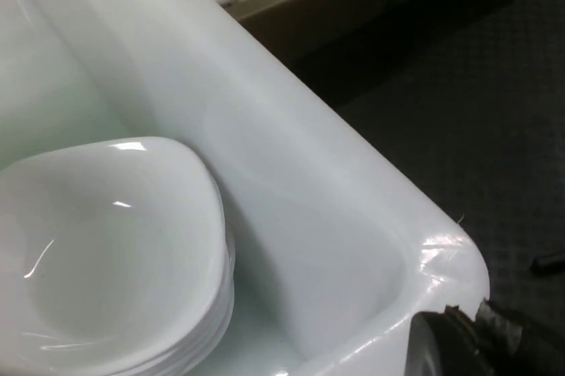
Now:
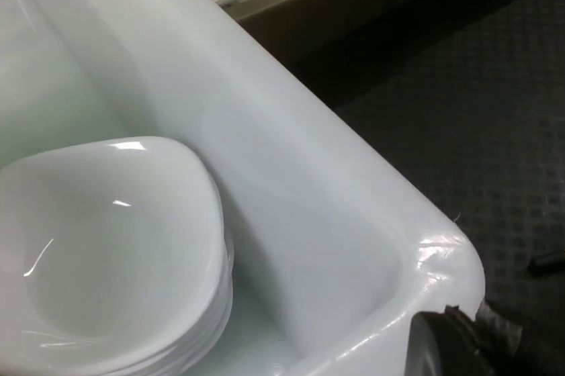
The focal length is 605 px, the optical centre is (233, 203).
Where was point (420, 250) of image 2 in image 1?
[423, 251]
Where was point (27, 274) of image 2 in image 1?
[27, 276]
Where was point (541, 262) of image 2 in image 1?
[544, 263]
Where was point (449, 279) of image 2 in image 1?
[453, 281]
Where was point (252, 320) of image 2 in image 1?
[253, 321]
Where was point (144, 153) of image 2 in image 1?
[144, 153]
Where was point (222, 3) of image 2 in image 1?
[223, 2]
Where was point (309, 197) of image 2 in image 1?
[311, 197]
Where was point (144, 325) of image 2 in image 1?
[145, 327]
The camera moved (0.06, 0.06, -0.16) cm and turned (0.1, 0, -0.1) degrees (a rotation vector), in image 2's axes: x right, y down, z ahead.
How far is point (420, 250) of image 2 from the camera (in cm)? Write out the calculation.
Match in image 1: (423, 251)
Lens distortion: small
Without the rotation = (423, 251) rotated by (-0.1, 0, 0.1) degrees = (423, 252)
Shift in x = 423 - 420 = 3 px, too small to triangulate
Estimated depth ~ 19.2 cm
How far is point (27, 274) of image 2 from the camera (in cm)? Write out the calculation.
Match in image 1: (27, 276)
Lens distortion: small
Without the rotation = (27, 276) rotated by (-0.1, 0, 0.1) degrees = (27, 277)
Shift in y = 277 - 274 = 3 px, too small to triangulate
Estimated depth ~ 30.7 cm
